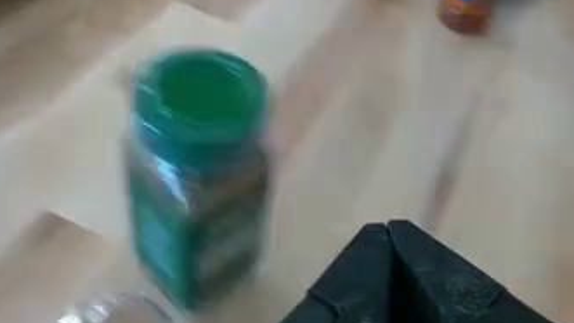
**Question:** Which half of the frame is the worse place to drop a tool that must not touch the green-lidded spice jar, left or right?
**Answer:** Left.

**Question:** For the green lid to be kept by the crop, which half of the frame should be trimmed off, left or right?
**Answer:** Right.

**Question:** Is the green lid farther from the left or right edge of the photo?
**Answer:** Right.

